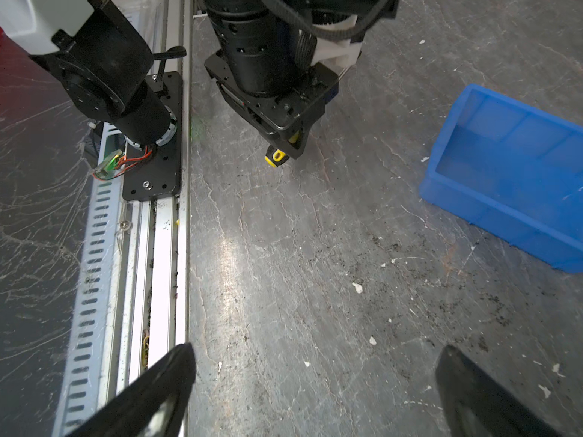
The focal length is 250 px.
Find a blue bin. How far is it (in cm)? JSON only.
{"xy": [535, 178], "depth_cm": 31.4}
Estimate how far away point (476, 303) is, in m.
0.271
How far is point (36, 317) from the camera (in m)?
0.285
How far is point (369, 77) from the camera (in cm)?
38.9
